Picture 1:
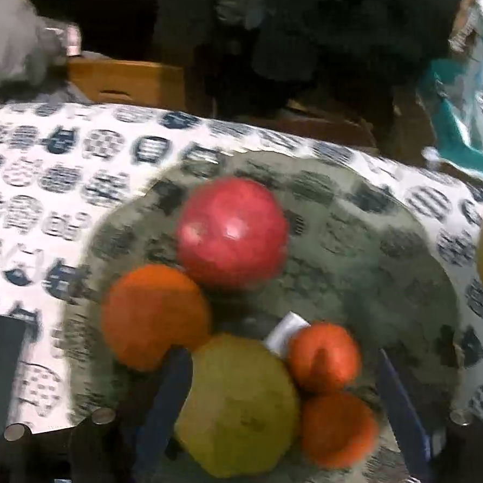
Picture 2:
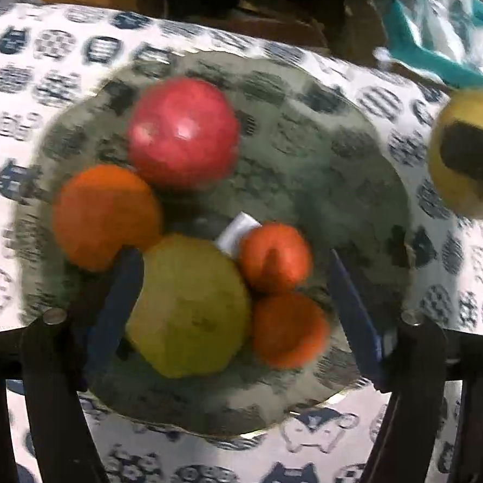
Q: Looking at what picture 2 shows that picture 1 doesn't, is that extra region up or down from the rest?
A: down
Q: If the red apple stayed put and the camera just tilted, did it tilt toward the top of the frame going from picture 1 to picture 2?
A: no
